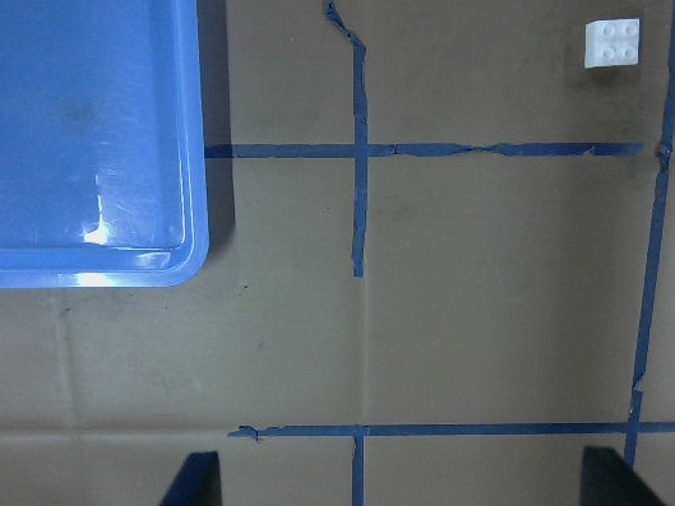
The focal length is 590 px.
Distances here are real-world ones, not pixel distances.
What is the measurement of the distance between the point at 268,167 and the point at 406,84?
0.124m

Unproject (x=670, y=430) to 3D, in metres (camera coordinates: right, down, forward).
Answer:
(0.293, 0.156, 0.510)

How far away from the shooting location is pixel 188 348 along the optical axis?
0.499 m

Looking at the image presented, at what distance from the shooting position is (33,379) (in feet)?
1.670

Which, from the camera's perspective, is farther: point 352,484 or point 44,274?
point 352,484

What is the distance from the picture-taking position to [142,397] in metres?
0.511

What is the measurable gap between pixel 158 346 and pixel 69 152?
170 millimetres

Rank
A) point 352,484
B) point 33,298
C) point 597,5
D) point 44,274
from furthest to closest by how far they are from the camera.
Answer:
point 352,484 → point 33,298 → point 44,274 → point 597,5

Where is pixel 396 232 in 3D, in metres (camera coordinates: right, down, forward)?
(0.047, -0.016, 0.472)

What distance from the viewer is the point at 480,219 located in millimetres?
468

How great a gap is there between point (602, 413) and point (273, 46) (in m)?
0.411

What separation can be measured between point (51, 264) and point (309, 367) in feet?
0.730

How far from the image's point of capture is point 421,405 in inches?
20.00

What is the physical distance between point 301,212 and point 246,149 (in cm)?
6.4

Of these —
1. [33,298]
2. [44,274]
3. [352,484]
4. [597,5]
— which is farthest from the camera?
[352,484]

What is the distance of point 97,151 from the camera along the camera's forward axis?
461 mm

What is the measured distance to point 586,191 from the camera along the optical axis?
461 millimetres

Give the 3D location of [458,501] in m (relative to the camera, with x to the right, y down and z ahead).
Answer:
(0.109, 0.224, 0.529)

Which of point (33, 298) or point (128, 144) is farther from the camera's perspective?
point (33, 298)

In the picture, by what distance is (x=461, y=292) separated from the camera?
1.584ft

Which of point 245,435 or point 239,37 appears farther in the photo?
point 245,435

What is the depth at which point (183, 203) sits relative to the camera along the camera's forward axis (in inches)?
18.39

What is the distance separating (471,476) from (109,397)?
32.3cm
